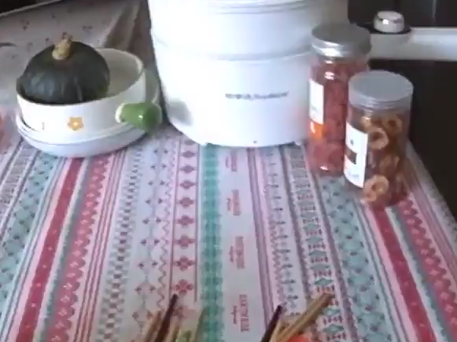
If the dark squash gets towed away from the middle of the image, which side goes last, left or right?
right
Were the dark squash exchanged with an item placed at the very middle of the picture, in which direction, left or right, would the item be carried?
left
